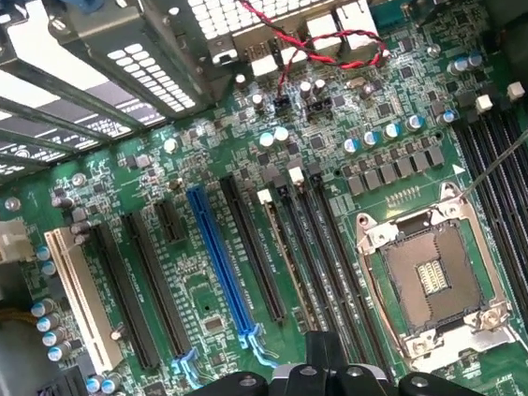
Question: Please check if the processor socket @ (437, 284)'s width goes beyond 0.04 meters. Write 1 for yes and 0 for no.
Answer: 1

